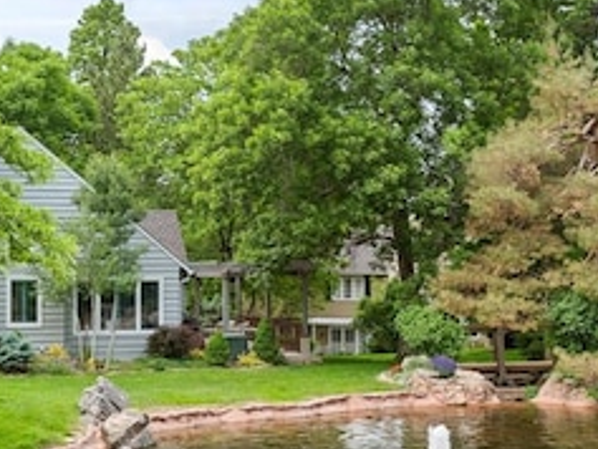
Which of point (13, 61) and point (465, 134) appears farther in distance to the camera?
point (13, 61)

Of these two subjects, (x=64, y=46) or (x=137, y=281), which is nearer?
(x=137, y=281)

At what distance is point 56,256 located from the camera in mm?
15580

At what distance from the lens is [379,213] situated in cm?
3162

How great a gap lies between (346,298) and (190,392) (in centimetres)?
2606

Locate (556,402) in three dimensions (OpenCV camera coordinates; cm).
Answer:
(628, 439, 2553)

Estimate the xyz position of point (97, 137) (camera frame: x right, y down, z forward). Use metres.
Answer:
(-9.94, -4.28, 49.11)

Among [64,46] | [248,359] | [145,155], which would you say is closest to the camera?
[248,359]

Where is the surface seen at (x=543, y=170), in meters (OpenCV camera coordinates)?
(6.56, -1.45, 28.20)

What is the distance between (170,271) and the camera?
31.2m

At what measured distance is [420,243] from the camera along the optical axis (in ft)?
103

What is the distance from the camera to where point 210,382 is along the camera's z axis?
2536 centimetres

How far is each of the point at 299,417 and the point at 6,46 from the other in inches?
1364

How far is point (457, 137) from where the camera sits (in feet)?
99.7

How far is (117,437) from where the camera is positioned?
56.8 ft

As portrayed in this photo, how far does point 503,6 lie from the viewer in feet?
110

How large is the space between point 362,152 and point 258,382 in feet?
27.3

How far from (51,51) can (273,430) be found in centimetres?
3239

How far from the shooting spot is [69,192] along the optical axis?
3019 cm

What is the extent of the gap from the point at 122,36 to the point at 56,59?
209 inches

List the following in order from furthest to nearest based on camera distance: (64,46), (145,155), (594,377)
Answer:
(64,46) > (145,155) > (594,377)

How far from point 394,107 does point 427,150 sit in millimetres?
2041

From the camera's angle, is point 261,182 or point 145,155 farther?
point 145,155
